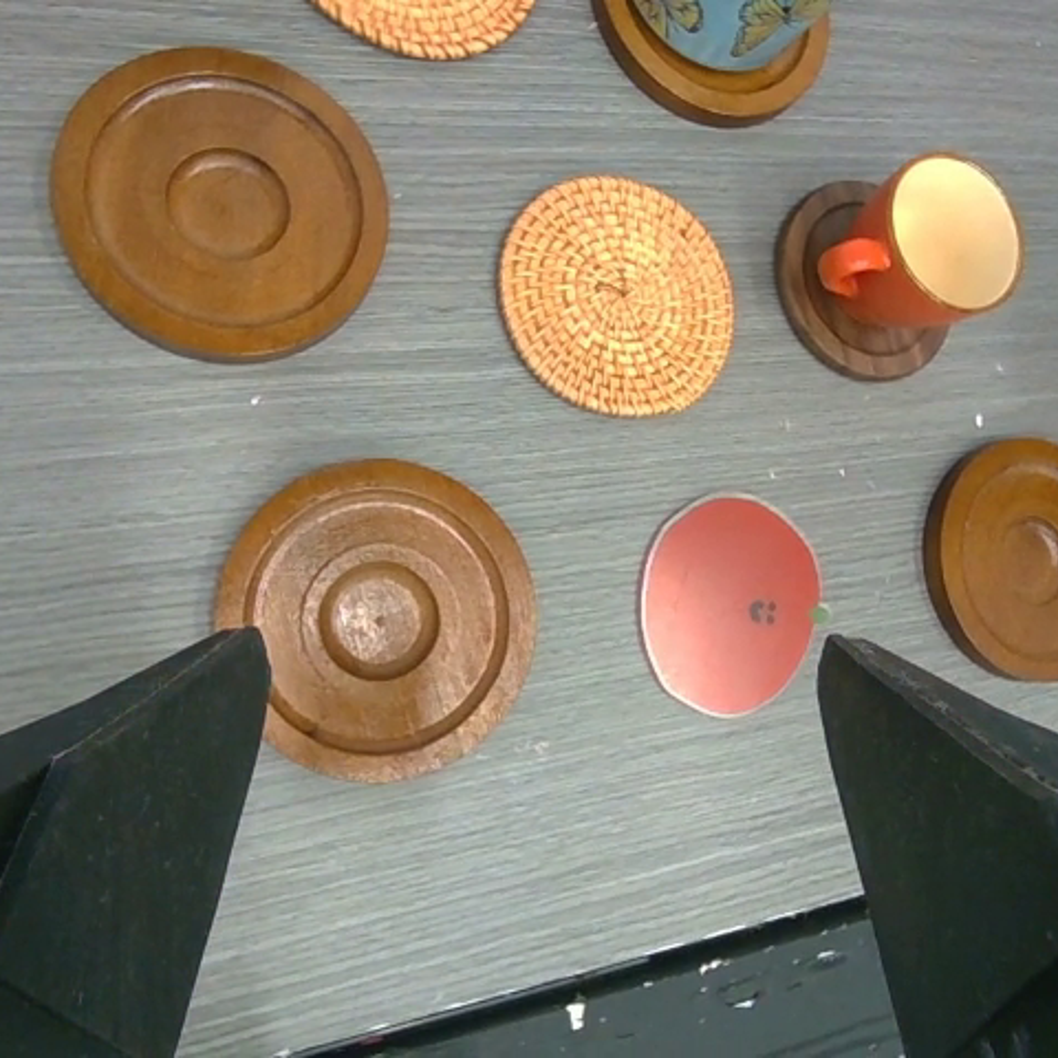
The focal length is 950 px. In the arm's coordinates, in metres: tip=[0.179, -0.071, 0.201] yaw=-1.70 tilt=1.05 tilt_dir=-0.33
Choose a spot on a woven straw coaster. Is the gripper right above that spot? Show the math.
Woven straw coaster: pixel (613, 270)
Where the gripper would land: (367, 660)
Error right in the image ≈ 0.091 m
Error up in the image ≈ 0.151 m
Image right, in the arm's axes = (cos(yaw), sin(yaw)) = (cos(-1.70), sin(-1.70)) = (-0.129, -0.992)
Image up, in the arm's axes = (-sin(yaw), cos(yaw)) = (0.992, -0.129)
Move = error right × image right + error up × image up = 0.091 × (-0.129, -0.992) + 0.151 × (0.992, -0.129) = (0.138, -0.110) m
Target = tip + move = (0.179, -0.071) + (0.138, -0.110) = (0.317, -0.181) m
Distance to move = √(0.138² + (-0.110)²) = 0.176 m
Lined up (within 0.02 m)? 0.176 ≥ 0.02, so no
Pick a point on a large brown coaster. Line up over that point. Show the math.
Large brown coaster: pixel (1028, 538)
Where the gripper would land: (367, 660)
Error right in the image ≈ 0.291 m
Error up in the image ≈ 0.054 m
Image right, in the arm's axes = (cos(yaw), sin(yaw)) = (cos(-1.70), sin(-1.70)) = (-0.129, -0.992)
Image up, in the arm's axes = (-sin(yaw), cos(yaw)) = (0.992, -0.129)
Move = error right × image right + error up × image up = 0.291 × (-0.129, -0.992) + 0.054 × (0.992, -0.129) = (0.016, -0.296) m
Target = tip + move = (0.179, -0.071) + (0.016, -0.296) = (0.195, -0.367) m
Distance to move = √(0.016² + (-0.296)²) = 0.296 m
Lined up before the move (within 0.02 m)? 0.296 ≥ 0.02, so no
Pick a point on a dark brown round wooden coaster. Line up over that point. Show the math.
Dark brown round wooden coaster: pixel (217, 175)
Where the gripper would land: (367, 660)
Error right in the image ≈ -0.057 m
Error up in the image ≈ 0.164 m
Image right, in the arm's axes = (cos(yaw), sin(yaw)) = (cos(-1.70), sin(-1.70)) = (-0.129, -0.992)
Image up, in the arm's axes = (-sin(yaw), cos(yaw)) = (0.992, -0.129)
Move = error right × image right + error up × image up = -0.057 × (-0.129, -0.992) + 0.164 × (0.992, -0.129) = (0.170, 0.035) m
Target = tip + move = (0.179, -0.071) + (0.170, 0.035) = (0.349, -0.036) m
Distance to move = √(0.170² + 0.035²) = 0.174 m
Lined up before the move (within 0.02 m)? 0.174 ≥ 0.02, so no
